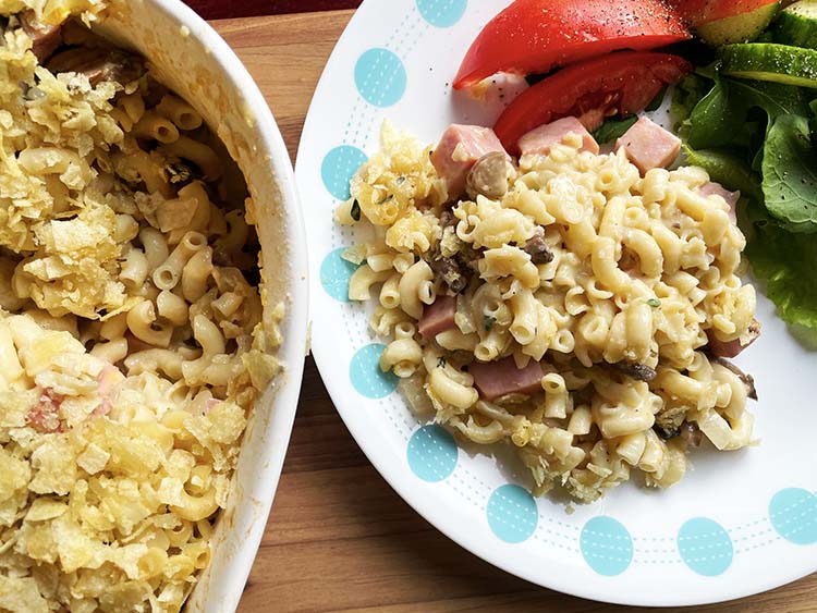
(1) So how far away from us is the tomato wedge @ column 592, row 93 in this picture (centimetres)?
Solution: Roughly 50 centimetres
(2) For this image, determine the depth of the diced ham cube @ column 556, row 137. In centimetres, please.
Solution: Roughly 49 centimetres
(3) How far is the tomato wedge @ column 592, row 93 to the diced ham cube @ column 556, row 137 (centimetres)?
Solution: Roughly 3 centimetres
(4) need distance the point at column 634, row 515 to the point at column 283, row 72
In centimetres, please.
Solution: Roughly 22 centimetres
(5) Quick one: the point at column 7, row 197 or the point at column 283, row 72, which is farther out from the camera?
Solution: The point at column 283, row 72
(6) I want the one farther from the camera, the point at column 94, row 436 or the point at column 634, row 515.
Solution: The point at column 634, row 515
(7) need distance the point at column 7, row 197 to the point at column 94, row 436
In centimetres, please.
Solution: Roughly 8 centimetres
